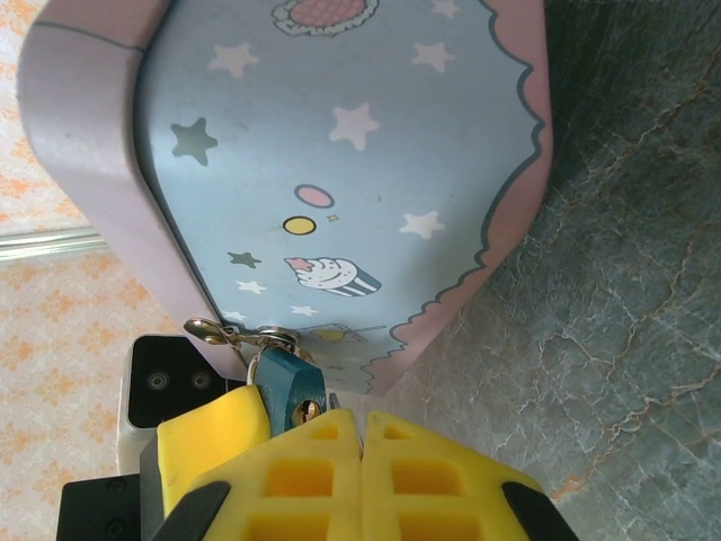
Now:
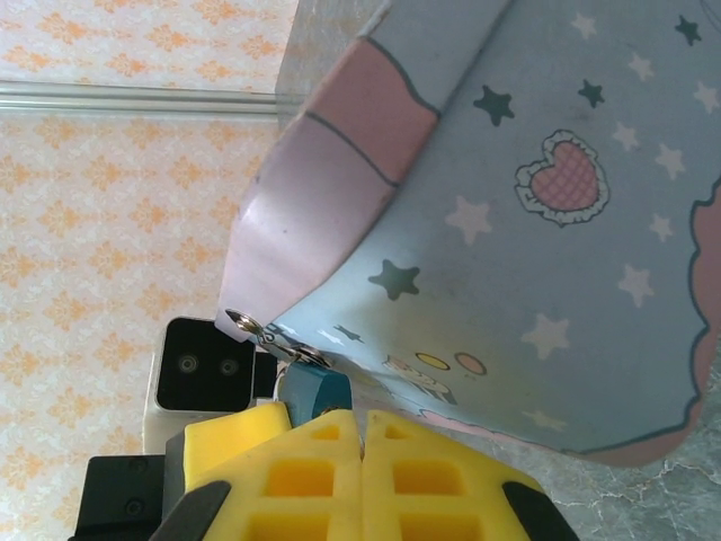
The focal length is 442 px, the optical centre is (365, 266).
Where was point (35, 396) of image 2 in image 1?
[23, 475]
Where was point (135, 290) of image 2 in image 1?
hidden
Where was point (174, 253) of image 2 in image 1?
hidden
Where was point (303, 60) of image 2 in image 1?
hidden
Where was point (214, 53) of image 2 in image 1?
hidden
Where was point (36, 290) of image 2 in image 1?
[32, 368]
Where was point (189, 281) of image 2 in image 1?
hidden
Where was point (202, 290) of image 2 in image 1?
hidden
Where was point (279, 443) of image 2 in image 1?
on the gripper
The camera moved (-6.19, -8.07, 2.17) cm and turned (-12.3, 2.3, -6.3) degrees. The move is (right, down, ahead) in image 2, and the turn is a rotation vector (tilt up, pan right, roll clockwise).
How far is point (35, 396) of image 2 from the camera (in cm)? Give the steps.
Match in image 1: (23, 475)
Lens distortion: small
Without the rotation = (23, 475) rotated by (12.3, -2.3, 6.3) degrees = (2, 336)
Parallax in y = 336 - 396 = -60 px
Pixels from centre = 336 - 266 = 70 px
Depth = (focal length · move down - pixels from centre · move ahead) / parallax = (442 · (-8.07) - 70 · 2.17) / (-60) = (-3566.94 - 151.9) / (-60) = -3718.84 / (-60) = 62.0 cm
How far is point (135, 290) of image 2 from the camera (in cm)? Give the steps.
Match in image 1: hidden, so can't triangulate
Depth by eye ≈ 69.2 cm
